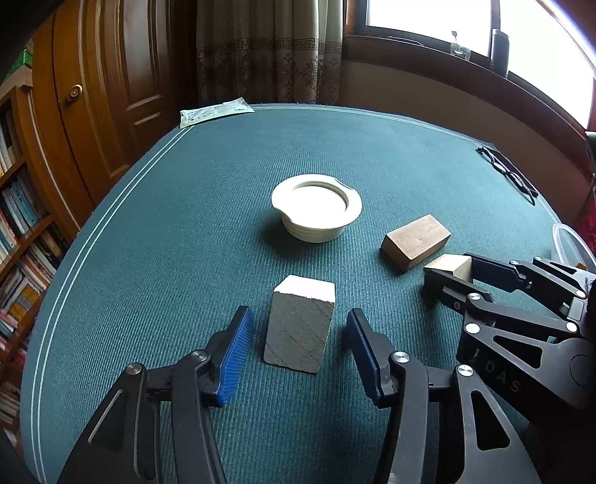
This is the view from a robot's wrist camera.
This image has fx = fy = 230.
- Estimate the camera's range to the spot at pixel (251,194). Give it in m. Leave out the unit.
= 0.202
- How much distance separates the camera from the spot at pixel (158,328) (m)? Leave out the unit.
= 0.117
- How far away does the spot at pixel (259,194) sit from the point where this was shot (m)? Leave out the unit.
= 0.202
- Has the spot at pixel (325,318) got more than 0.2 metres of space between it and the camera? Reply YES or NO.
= NO
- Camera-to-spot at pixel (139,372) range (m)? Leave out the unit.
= 0.060
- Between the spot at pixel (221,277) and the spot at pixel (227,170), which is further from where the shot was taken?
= spot at pixel (227,170)
